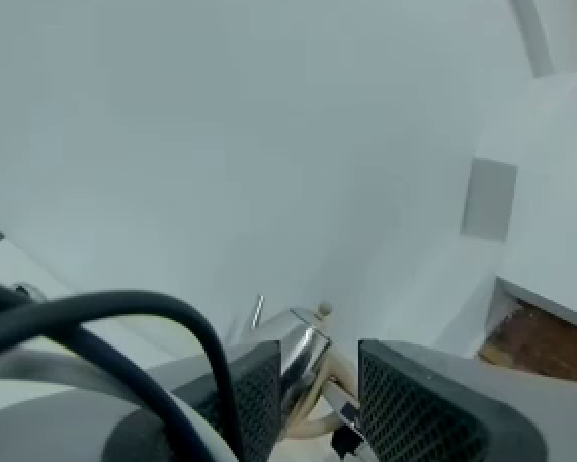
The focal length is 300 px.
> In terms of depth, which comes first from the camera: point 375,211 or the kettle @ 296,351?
The kettle @ 296,351 is nearer the lens.
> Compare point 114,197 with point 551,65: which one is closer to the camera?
point 114,197
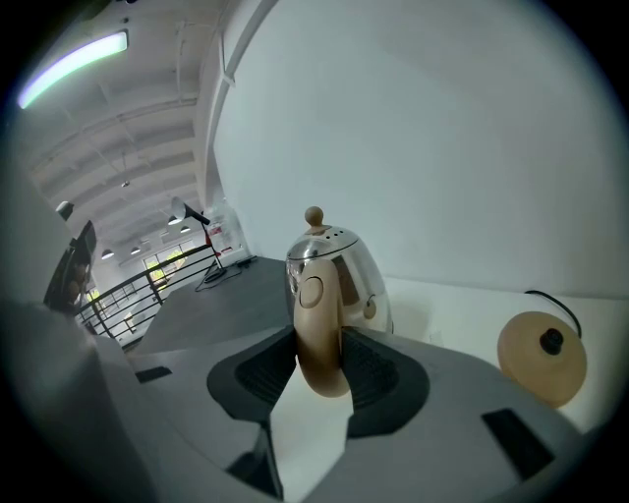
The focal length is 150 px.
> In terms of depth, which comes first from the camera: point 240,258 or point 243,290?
Point 243,290 is nearer the lens.
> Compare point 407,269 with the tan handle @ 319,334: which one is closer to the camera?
the tan handle @ 319,334
